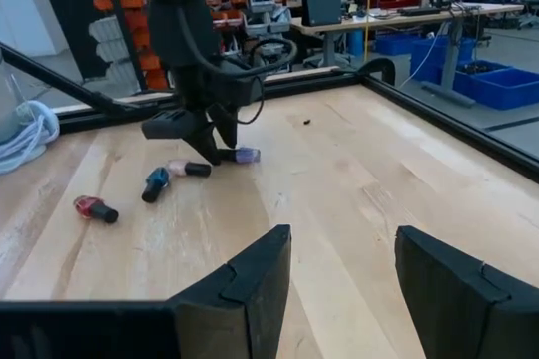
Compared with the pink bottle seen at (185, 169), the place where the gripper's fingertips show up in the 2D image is lower.
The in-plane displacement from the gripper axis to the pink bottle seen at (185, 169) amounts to 17.4cm to the left and 7.7cm down.
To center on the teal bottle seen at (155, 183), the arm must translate left.
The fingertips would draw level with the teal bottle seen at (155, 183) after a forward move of 26.7cm.
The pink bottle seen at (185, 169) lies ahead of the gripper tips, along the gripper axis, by 30.3cm.
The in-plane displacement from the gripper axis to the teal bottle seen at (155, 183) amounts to 19.8cm to the left and 8.4cm down.
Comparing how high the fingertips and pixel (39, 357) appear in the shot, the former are higher.
